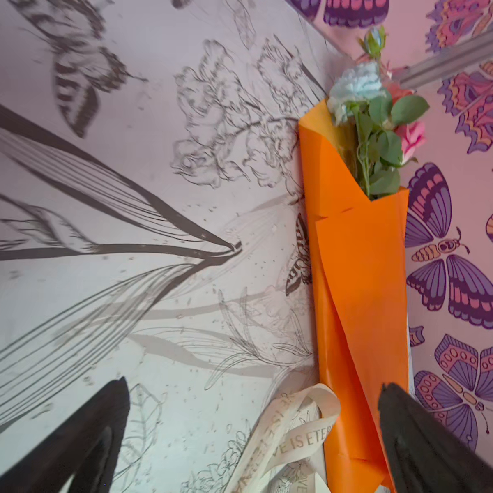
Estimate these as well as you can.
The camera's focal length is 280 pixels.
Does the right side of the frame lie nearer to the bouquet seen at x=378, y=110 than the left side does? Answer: yes
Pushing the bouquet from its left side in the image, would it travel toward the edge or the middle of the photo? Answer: the edge
